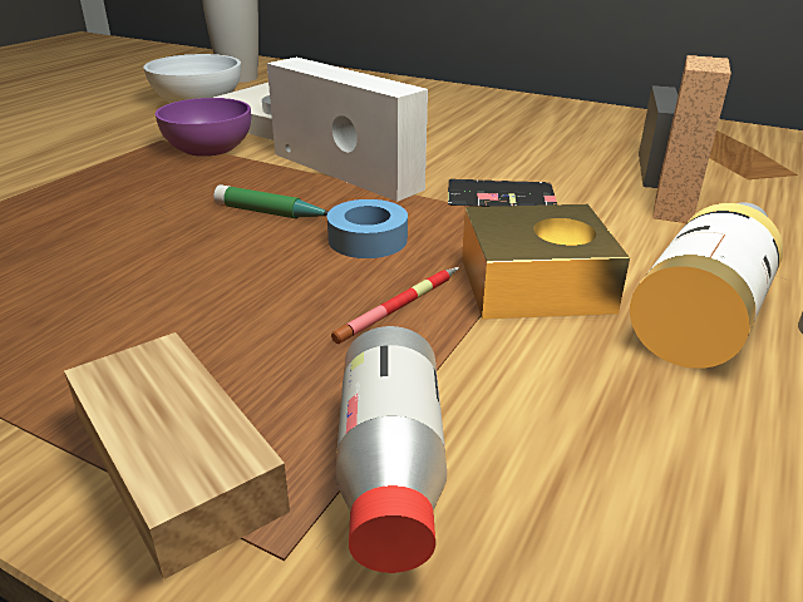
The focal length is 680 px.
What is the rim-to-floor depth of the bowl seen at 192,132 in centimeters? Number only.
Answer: 3.2
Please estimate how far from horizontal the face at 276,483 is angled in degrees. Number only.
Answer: 90
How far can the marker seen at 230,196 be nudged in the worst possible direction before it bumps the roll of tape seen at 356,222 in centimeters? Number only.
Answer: 0.7
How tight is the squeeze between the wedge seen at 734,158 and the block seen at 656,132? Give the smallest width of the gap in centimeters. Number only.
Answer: 4.0
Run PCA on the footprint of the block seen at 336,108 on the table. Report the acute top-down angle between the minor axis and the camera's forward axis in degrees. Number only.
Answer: 43
